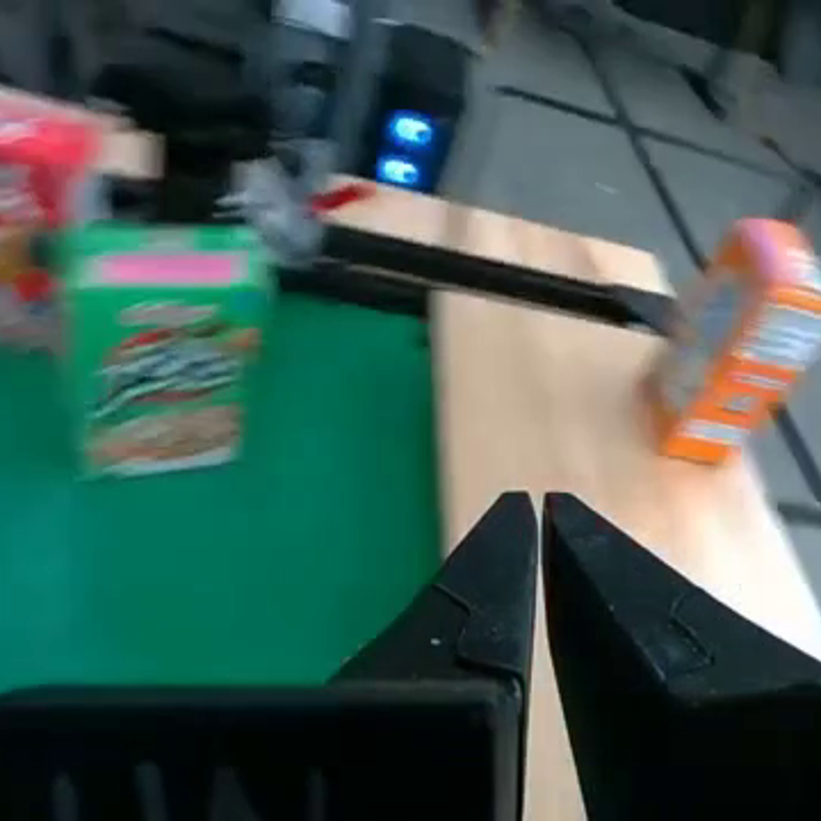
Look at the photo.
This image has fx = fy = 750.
The green cereal box @ (x=169, y=286) lies at roughly 29.6 centimetres from the camera.
Edge to edge, the green cereal box @ (x=169, y=286) spans 7.6 centimetres.
